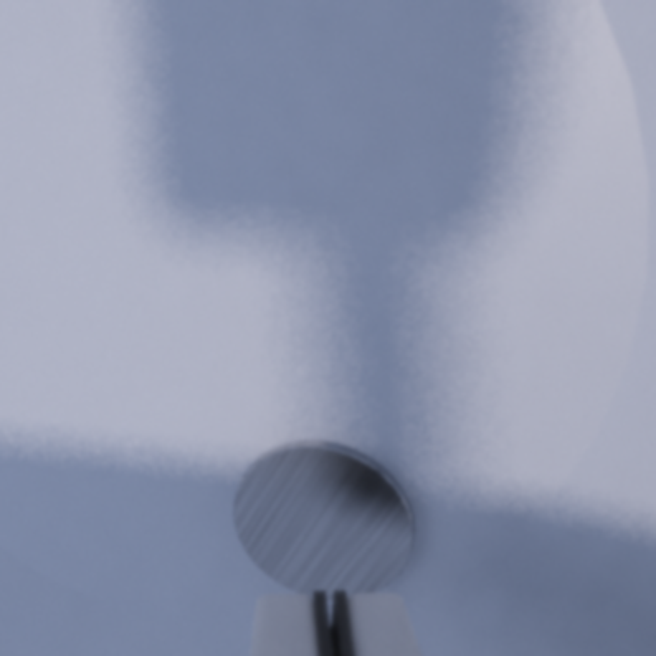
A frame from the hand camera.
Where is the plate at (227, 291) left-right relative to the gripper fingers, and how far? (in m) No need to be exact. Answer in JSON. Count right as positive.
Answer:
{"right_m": -0.01}
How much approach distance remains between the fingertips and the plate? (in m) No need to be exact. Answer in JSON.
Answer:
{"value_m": 0.03}
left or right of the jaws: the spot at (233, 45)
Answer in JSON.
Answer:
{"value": "left"}
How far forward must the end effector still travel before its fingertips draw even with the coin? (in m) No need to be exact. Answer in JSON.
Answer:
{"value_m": 0.02}
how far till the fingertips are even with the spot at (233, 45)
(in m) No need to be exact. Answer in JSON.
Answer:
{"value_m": 0.03}
